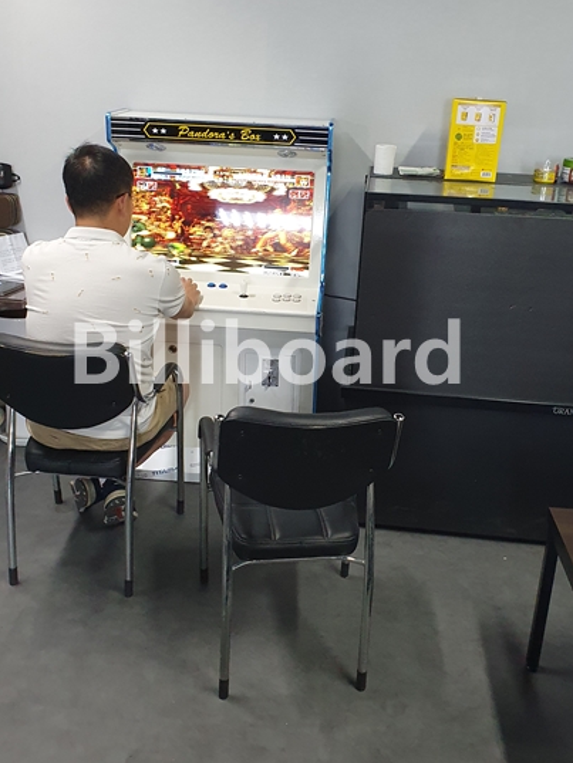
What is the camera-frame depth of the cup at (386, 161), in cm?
276.2
